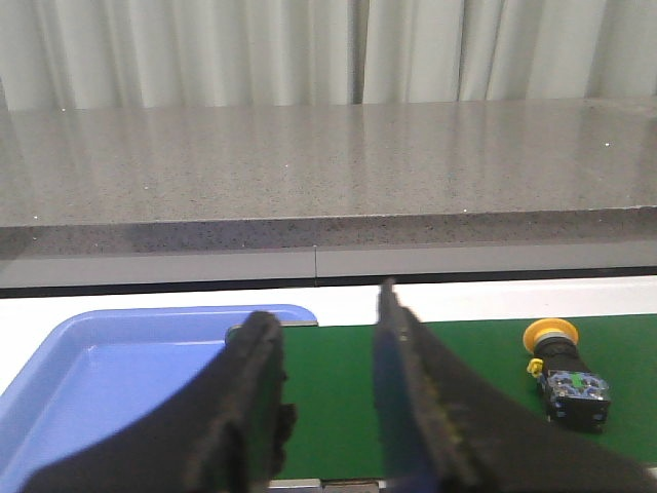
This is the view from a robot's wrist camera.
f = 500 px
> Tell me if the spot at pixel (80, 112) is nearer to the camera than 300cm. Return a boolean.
True
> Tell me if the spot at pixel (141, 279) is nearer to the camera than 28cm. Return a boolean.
False
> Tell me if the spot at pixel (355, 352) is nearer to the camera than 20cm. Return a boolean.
False
